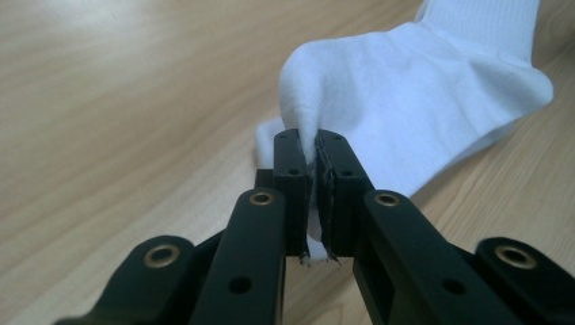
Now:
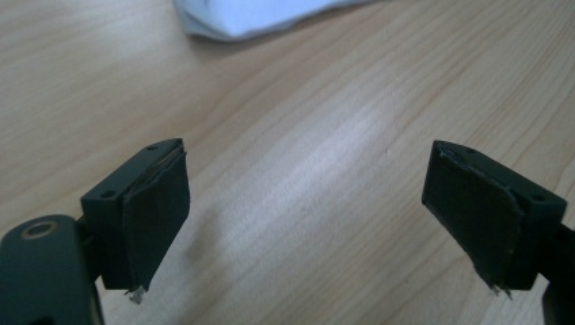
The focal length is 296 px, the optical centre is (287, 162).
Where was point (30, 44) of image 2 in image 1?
[28, 73]
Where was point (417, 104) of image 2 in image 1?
hidden
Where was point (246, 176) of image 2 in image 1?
[217, 189]
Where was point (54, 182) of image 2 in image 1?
[56, 194]
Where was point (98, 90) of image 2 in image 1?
[91, 115]
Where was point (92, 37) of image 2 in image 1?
[84, 67]
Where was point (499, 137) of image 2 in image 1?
hidden
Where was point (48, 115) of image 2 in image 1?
[47, 137]
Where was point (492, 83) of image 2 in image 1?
hidden
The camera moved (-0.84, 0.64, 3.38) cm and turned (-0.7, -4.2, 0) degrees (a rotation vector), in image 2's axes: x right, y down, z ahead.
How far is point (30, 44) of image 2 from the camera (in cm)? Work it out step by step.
In image 1: (28, 73)
Lens distortion: small
Without the rotation = (28, 73) rotated by (0.7, 4.2, 0) degrees = (63, 74)
Parallax in x = 63 - 30 = 33 px
Pixels from centre = 63 - 287 = -224 px
Depth = (focal length · move right - pixels from centre · move ahead) / parallax = (296 · (-0.84) - (-224) · 3.38) / 33 = (-248.64 - (-757.12)) / 33 = 508.48 / 33 = 15.4 cm
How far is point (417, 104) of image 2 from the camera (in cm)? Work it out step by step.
In image 1: hidden, so can't triangulate
Estimated depth ≈ 15.4 cm
